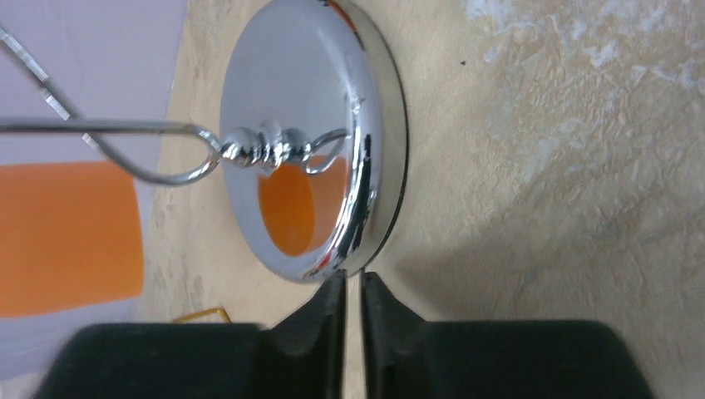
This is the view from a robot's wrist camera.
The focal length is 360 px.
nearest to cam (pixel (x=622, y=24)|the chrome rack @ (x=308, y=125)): Pixel (x=622, y=24)
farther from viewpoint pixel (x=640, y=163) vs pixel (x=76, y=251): Pixel (x=76, y=251)
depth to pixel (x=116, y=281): 0.189 m
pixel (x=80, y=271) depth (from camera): 0.177 m
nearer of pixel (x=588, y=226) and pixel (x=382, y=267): Pixel (x=588, y=226)
